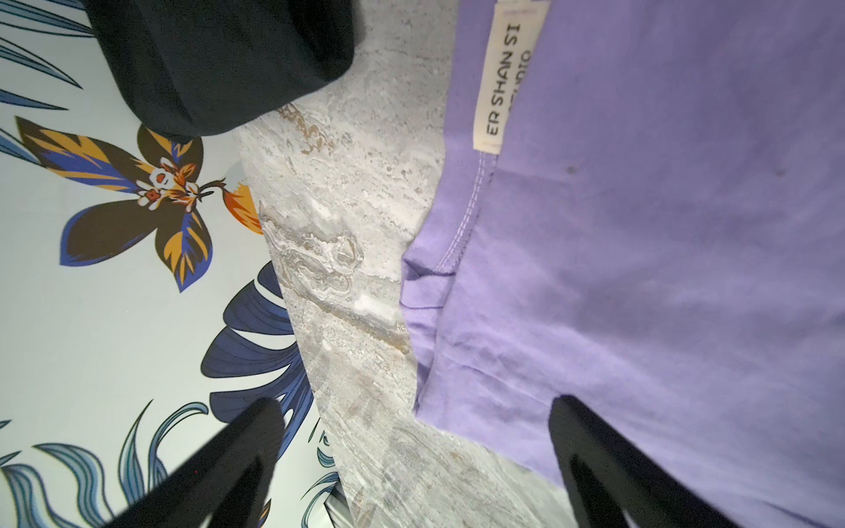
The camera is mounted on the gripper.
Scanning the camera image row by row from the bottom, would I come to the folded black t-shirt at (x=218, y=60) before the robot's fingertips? no
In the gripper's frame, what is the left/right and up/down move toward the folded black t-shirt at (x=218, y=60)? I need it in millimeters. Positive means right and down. (-84, -98)
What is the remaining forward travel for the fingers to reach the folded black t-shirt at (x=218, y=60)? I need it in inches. 3.3
